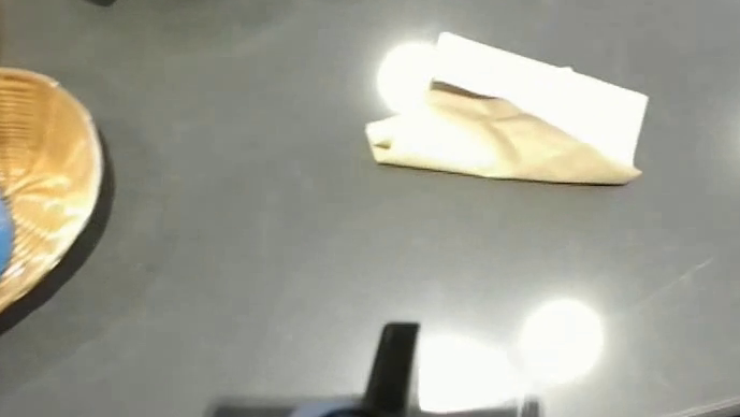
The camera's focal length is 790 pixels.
The folded napkin at pixel (506, 127) appears at a camera distance of 53.5 centimeters.
The distance from the folded napkin at pixel (506, 127) to pixel (721, 88) is 18.9 centimeters.
The depth at pixel (640, 226) is 56.0 centimeters.
Seen from the camera, pixel (293, 129) lies at a depth of 59.1 centimeters.
The depth of pixel (669, 324) is 54.1 centimeters.
The depth of pixel (721, 88) is 58.7 centimeters.
Pixel (454, 177) has a depth from the camera of 57.5 centimeters.
